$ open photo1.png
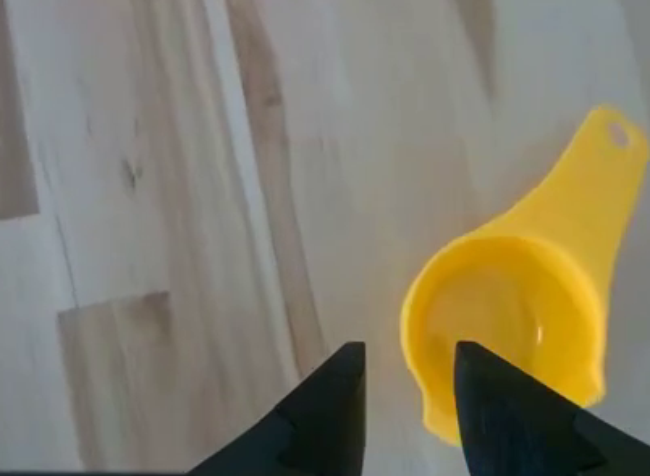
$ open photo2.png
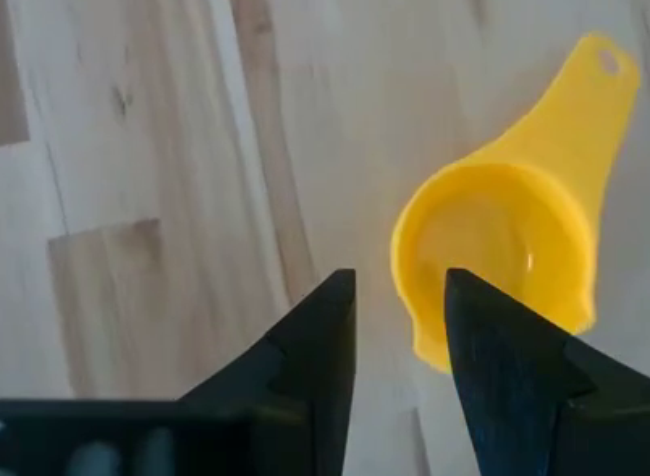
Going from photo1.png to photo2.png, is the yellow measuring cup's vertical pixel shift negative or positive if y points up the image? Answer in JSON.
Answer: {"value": "positive"}
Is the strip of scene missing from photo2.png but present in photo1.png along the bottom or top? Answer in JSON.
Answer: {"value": "top"}
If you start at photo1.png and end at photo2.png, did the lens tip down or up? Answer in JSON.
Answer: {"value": "down"}
